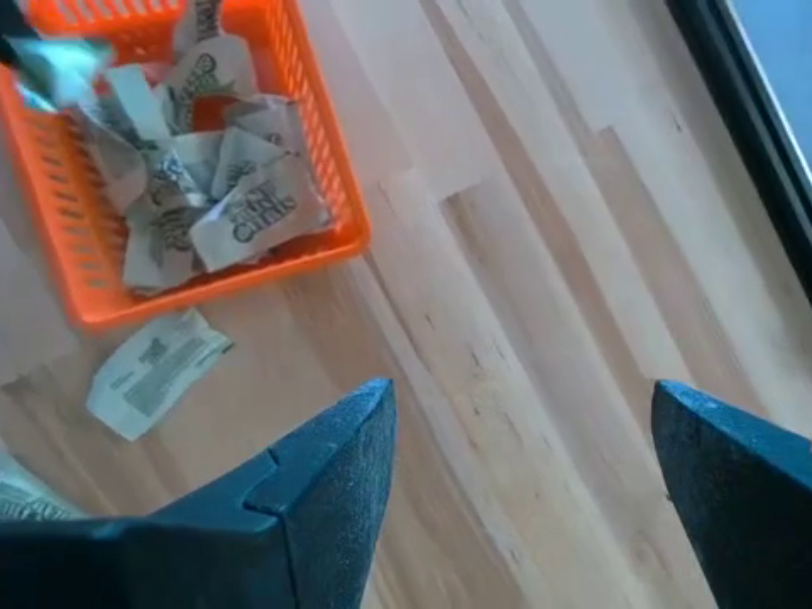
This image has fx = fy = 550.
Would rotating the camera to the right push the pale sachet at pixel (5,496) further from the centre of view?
Yes.

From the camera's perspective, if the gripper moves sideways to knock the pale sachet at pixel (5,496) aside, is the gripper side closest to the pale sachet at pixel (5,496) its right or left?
Left.

